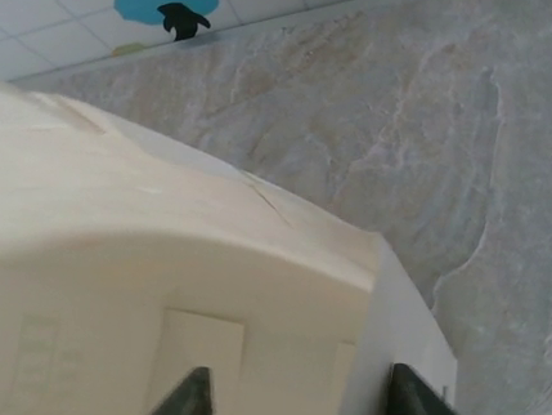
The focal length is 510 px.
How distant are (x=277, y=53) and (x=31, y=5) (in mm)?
209

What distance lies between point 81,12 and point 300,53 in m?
0.191

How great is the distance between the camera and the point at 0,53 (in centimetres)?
48.2

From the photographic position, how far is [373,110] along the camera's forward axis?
0.357 m

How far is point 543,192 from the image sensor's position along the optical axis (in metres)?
0.305

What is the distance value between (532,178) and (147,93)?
0.308 metres

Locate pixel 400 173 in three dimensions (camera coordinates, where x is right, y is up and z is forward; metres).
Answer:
(0.085, 0.023, 0.339)

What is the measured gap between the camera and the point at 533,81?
0.323 meters

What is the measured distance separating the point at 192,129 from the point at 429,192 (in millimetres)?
193

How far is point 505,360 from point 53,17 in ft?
1.427

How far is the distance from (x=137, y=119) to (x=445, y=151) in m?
0.254

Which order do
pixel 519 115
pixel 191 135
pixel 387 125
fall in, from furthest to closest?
1. pixel 191 135
2. pixel 387 125
3. pixel 519 115

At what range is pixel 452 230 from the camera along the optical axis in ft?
1.046

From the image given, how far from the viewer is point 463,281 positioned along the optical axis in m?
0.309

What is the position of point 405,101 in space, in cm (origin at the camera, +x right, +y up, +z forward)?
(9.1, 7.4, 35.1)

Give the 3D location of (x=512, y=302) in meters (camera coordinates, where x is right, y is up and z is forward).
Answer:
(0.142, -0.057, 0.296)

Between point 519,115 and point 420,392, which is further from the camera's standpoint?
point 519,115

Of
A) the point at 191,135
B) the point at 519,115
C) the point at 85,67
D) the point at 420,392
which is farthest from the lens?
the point at 85,67

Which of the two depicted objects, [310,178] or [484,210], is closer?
[484,210]

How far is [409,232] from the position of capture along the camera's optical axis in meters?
0.328

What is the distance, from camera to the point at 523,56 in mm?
330

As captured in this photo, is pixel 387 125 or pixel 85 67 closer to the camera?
pixel 387 125

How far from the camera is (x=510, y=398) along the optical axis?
11.21 inches
